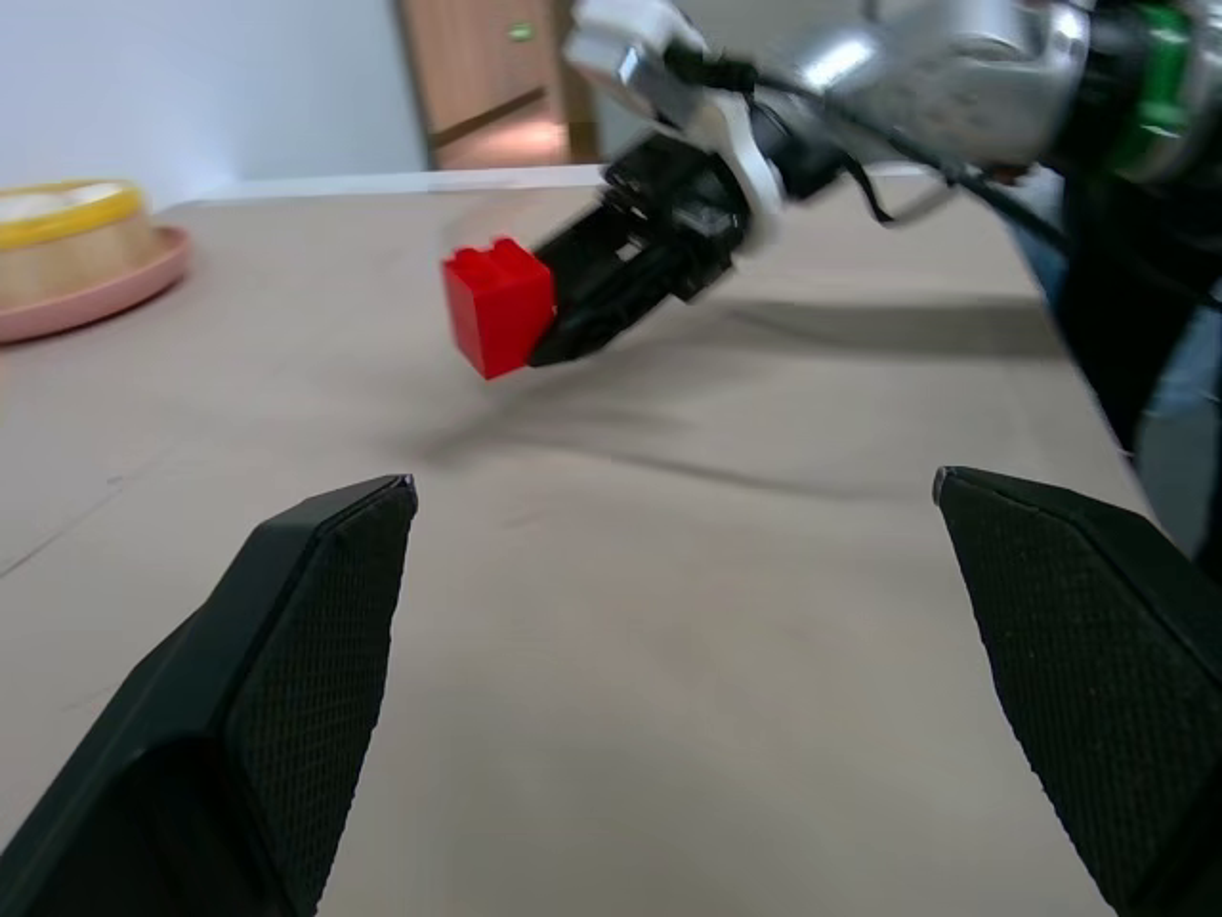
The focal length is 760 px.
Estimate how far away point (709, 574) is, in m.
0.23
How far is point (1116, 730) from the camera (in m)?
0.07
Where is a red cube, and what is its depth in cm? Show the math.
Location: (499, 287)
Edges: (488, 251), (518, 367)
Span in pixels = √((518 − 488)² + (367 − 251)²) = 120 px
Physical span ≈ 4.4 cm
Depth = focal length × physical span / span in pixels = 760 × 4.4 / 120 = 27.9 cm
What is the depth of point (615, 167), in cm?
30.3
